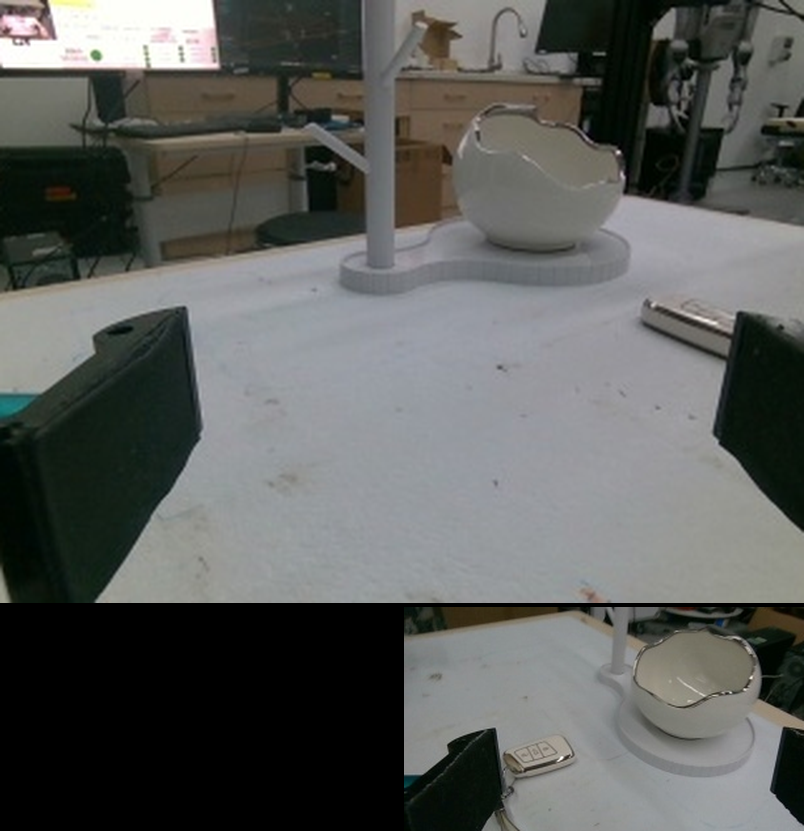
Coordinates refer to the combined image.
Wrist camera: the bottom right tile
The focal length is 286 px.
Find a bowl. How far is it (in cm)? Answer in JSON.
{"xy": [695, 680], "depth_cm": 35.6}
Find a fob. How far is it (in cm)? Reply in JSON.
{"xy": [539, 754], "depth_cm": 28.8}
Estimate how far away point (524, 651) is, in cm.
52.8
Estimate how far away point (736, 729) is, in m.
0.34
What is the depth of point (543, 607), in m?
2.04
